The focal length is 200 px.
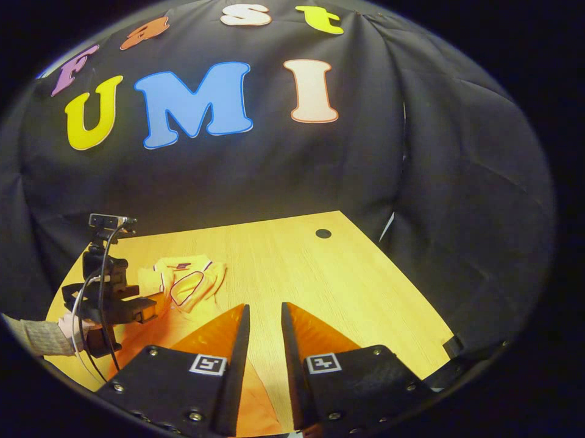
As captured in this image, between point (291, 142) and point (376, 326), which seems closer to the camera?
point (376, 326)

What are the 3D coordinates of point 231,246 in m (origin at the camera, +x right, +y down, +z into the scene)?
(-0.191, 0.097, 0.588)

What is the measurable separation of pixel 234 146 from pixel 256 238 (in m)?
0.350

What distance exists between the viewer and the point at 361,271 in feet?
1.519

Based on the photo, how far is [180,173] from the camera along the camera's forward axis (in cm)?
55.4

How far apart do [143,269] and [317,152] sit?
71.5 cm

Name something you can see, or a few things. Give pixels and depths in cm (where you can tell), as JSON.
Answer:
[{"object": "sleeve", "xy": [36, 335]}, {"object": "shirt", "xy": [186, 282], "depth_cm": 39.3}]

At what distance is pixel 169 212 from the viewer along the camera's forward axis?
608 millimetres

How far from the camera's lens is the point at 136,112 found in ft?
1.263

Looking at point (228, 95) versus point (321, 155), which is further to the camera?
point (321, 155)

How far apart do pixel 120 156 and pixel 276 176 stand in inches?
22.50

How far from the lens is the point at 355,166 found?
0.702 m

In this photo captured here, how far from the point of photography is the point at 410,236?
0.678 metres

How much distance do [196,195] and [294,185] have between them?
1.157ft

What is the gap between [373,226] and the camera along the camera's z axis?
2.751ft

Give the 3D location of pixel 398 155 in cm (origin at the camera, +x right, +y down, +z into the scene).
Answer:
(45.3, -29.8, 69.2)

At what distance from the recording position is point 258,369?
22.4 centimetres
